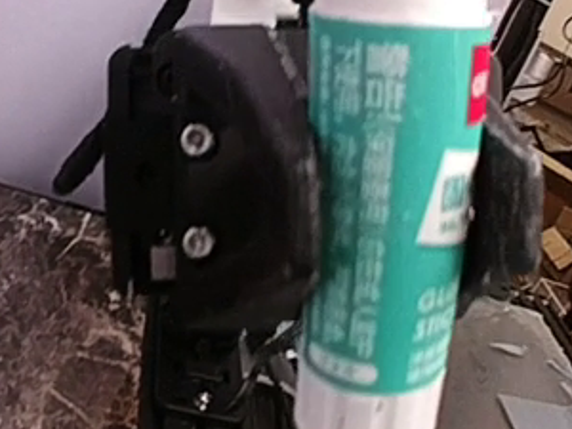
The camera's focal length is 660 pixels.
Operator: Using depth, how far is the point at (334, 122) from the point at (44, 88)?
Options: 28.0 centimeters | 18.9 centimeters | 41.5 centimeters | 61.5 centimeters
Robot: 61.5 centimeters
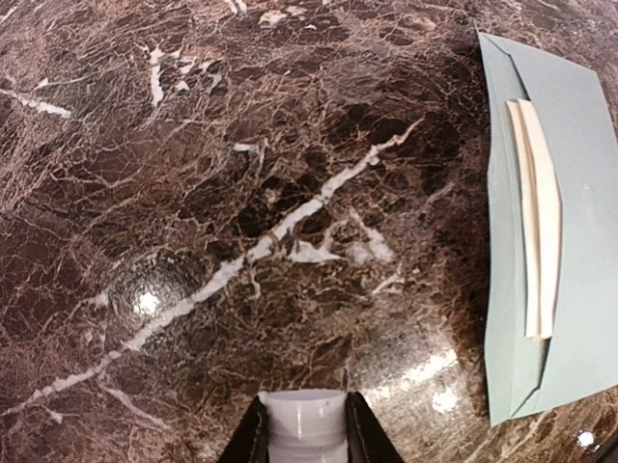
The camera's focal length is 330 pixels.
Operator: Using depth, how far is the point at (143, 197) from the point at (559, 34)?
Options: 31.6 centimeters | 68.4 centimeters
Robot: 31.6 centimeters
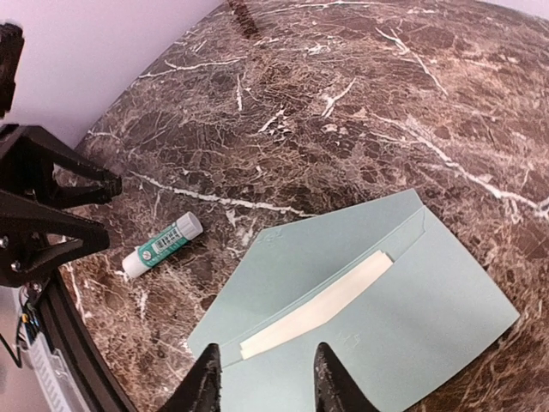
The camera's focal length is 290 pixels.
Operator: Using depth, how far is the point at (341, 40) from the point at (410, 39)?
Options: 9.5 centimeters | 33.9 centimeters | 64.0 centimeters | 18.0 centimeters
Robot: 9.5 centimeters
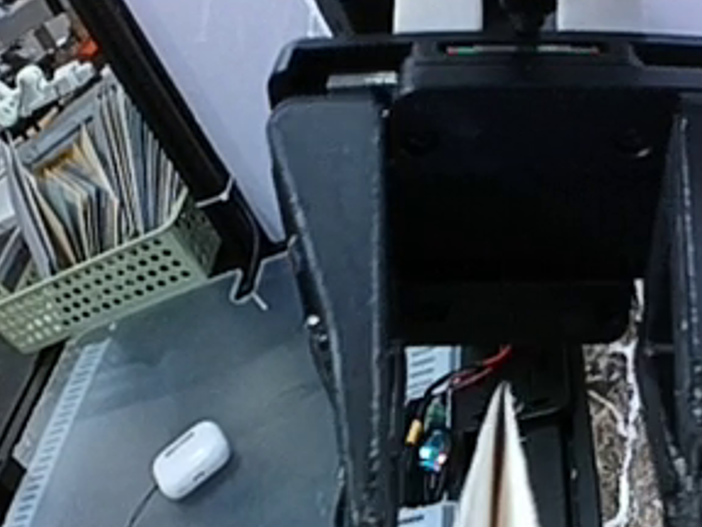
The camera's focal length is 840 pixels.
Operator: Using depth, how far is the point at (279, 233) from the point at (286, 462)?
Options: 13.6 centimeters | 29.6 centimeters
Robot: 29.6 centimeters
